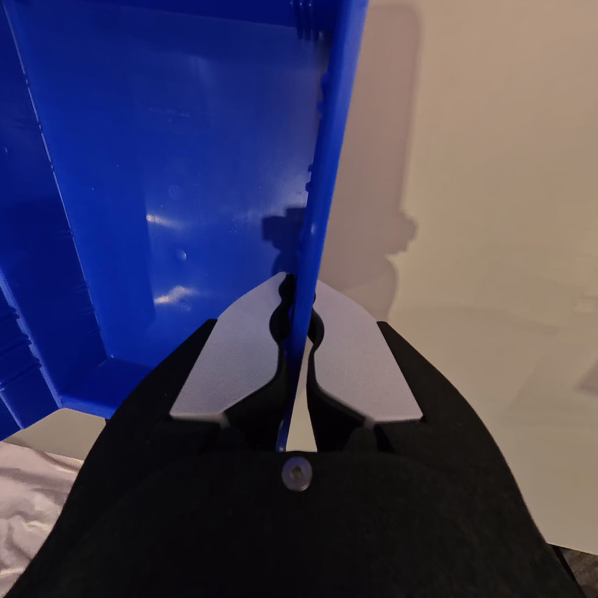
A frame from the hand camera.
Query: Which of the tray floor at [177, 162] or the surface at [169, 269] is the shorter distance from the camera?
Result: the tray floor at [177, 162]
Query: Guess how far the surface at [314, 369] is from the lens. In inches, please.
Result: roughly 2.9 inches
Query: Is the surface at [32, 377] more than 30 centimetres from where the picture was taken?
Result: no
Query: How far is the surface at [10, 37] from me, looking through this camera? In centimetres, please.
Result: roughly 14.1 centimetres
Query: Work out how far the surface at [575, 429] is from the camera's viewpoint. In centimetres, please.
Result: roughly 23.1 centimetres
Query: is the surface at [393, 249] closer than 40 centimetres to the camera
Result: yes
